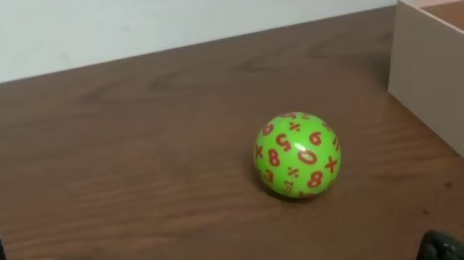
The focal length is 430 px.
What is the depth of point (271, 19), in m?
0.63
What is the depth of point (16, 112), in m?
0.52
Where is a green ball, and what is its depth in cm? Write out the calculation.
Location: (298, 146)
Endpoints: (254, 155), (340, 155)
Size in pixels = 340 − 254 = 86 px
Actual size ≈ 6.3 cm
Distance = focal length × actual size ÷ size in pixels = 430 × 6.3 ÷ 86 = 31.5 cm
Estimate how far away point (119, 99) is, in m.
0.52
